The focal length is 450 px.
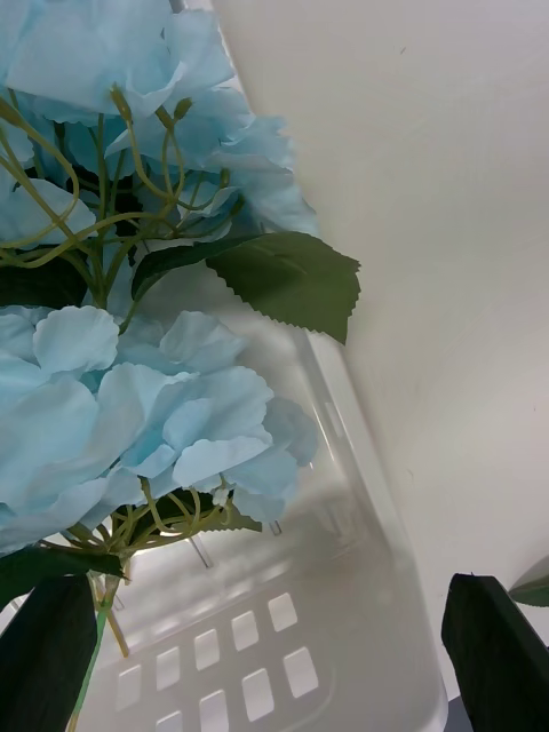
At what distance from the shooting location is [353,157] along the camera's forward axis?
0.25 meters

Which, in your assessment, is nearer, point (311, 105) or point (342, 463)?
point (311, 105)

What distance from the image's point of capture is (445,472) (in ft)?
1.02

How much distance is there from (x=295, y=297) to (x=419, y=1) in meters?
0.17

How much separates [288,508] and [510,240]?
0.720ft

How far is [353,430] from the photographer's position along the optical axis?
0.25 m

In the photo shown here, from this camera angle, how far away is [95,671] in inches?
11.19

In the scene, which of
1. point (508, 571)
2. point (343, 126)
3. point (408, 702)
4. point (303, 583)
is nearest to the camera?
point (408, 702)

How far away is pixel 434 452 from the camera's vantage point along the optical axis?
305 millimetres

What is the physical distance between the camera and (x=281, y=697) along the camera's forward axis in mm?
231

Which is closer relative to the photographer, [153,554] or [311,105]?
[311,105]

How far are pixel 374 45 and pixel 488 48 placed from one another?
68 mm

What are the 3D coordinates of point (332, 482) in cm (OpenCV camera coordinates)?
(3.9, 7.5, 29.1)

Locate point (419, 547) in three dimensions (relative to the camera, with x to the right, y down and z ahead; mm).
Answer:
(106, 131, 323)

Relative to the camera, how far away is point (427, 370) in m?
0.29

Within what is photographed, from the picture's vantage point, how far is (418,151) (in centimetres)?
25.4

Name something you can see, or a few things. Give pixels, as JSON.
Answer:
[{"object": "blue flowers", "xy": [137, 389]}]

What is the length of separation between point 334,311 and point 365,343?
0.191 feet
